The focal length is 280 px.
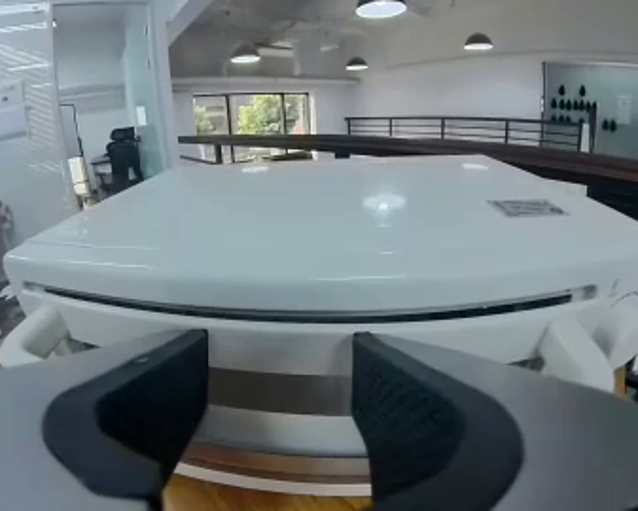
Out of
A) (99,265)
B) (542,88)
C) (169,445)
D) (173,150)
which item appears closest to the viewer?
(169,445)

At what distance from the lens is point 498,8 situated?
11.265 ft

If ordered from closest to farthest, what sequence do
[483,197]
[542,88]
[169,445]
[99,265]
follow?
[169,445], [99,265], [483,197], [542,88]

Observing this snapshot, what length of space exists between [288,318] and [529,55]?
6.521 meters

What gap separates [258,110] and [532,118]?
5486mm

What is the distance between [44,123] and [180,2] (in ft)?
5.604

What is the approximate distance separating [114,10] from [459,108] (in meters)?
6.222

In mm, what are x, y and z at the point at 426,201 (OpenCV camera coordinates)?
(63, -30, 162)

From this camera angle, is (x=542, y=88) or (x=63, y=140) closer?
(x=63, y=140)

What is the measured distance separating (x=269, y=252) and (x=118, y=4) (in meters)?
3.315

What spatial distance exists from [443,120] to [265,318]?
6.775 metres

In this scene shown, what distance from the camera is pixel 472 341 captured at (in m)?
0.121

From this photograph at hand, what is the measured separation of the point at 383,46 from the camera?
495.1cm

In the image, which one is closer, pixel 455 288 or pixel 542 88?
pixel 455 288

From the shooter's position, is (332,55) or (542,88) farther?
(332,55)

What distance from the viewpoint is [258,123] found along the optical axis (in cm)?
526.3

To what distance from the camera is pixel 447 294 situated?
131mm

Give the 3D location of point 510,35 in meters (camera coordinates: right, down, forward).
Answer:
(3.548, -3.640, 3.654)

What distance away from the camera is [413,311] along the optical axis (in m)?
0.141

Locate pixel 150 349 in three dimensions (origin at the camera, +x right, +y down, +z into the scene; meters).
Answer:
(-0.050, 0.030, 0.078)

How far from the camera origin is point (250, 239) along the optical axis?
135 mm

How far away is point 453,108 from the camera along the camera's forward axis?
5.344 m

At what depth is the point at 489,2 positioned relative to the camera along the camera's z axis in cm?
344.8
